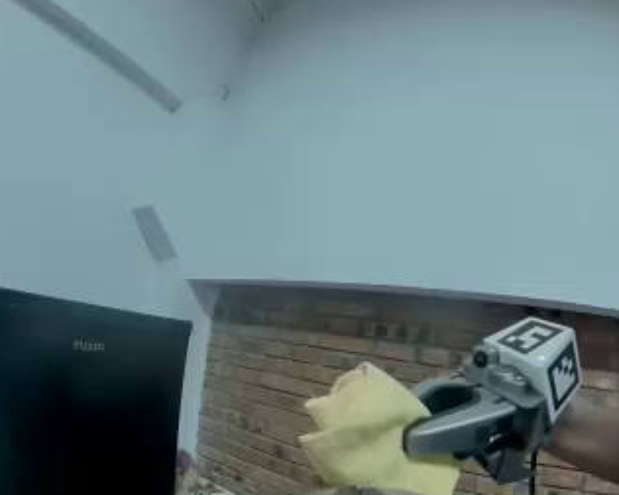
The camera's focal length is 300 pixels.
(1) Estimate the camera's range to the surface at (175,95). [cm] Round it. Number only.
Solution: 132
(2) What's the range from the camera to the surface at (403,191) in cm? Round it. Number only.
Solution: 90
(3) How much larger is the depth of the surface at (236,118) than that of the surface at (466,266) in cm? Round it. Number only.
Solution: 74
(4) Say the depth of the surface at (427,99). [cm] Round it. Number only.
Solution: 99
